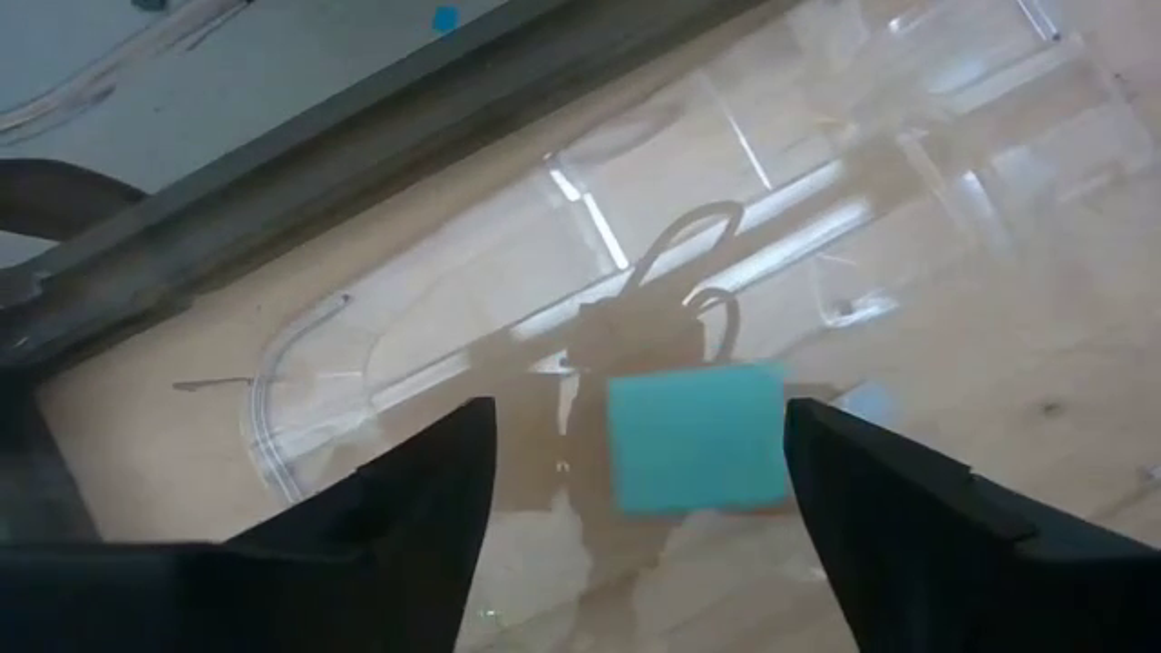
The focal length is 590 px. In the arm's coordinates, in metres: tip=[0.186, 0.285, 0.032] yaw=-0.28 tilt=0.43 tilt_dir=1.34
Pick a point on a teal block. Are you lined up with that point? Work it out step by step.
Teal block: pixel (695, 418)
Spot straight below the gripper: (634, 428)
Gap right in the picture ≈ 0.013 m
Gap up in the picture ≈ 0.003 m
Picture right, in the arm's axes = (cos(yaw), sin(yaw)) = (cos(-0.28), sin(-0.28)) = (0.961, -0.276)
Picture up, in the arm's axes = (-sin(yaw), cos(yaw)) = (0.276, 0.961)
Move = gap right * picture right + gap up * picture up = 0.013 * (0.961, -0.276) + 0.003 * (0.276, 0.961) = (0.013, -0.001) m
Target = tip + move = (0.186, 0.285) + (0.013, -0.001) = (0.199, 0.284) m
Length of the move = sqrt(0.013^2 + (-0.001)^2) = 0.013 m
Lined up (within 0.02 m)? 0.013 < 0.02, so yes
